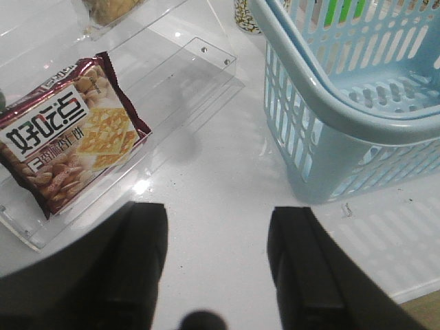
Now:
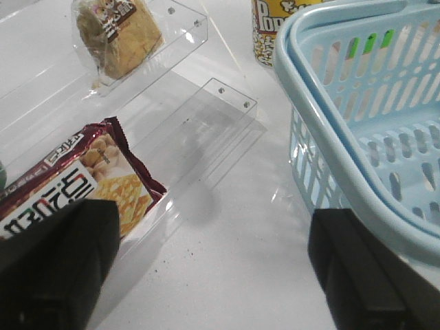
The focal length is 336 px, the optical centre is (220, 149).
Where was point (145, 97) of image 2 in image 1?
[133, 56]
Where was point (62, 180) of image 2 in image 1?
[58, 100]
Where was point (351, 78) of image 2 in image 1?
[319, 31]
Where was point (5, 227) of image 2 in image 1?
[7, 135]
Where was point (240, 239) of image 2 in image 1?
[218, 173]
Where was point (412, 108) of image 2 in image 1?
[375, 67]
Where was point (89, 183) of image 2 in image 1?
[82, 108]
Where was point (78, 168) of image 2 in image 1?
[72, 92]
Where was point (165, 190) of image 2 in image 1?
[150, 131]
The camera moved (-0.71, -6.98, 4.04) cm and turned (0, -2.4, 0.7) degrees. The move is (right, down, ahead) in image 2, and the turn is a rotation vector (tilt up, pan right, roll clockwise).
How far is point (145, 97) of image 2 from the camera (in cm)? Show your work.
Same point in image 1: (133, 56)
Lens distortion: small
Without the rotation = (133, 56) rotated by (0, 2.4, -0.7) degrees = (147, 58)
Parallax in y = 58 - 97 = -39 px
Pixels from centre = 58 - 149 = -91 px
Depth = (focal length * move down - pixels from centre * move ahead) / parallax = (336 * (-6.98) - (-91) * 4.04) / (-39) = (-2345.28 - (-367.64)) / (-39) = -1977.64 / (-39) = 50.7 cm
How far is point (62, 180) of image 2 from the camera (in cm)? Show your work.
Same point in image 1: (58, 100)
Lens distortion: small
Without the rotation = (58, 100) rotated by (0, 2.4, -0.7) degrees = (74, 103)
Parallax in y = 103 - 180 = -77 px
Pixels from centre = 103 - 149 = -46 px
Depth = (focal length * move down - pixels from centre * move ahead) / parallax = (336 * (-6.98) - (-46) * 4.04) / (-77) = (-2345.28 - (-185.84)) / (-77) = -2159.44 / (-77) = 28.0 cm
